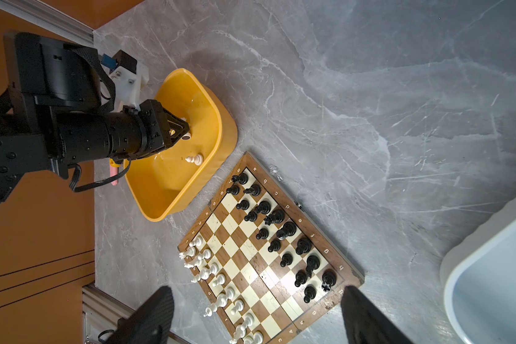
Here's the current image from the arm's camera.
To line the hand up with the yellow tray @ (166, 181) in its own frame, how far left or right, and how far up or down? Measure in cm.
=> 19.2 cm to the left and 12.0 cm down.
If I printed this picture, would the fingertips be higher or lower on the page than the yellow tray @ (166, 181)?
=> Lower.
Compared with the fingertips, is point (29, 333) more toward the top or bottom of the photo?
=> Bottom.
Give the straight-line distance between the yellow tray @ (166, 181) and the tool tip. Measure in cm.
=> Approximately 40.9 cm.
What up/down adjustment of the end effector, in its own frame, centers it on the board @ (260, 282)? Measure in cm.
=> 19.9 cm down.
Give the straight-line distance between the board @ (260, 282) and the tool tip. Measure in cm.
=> Approximately 25.8 cm.
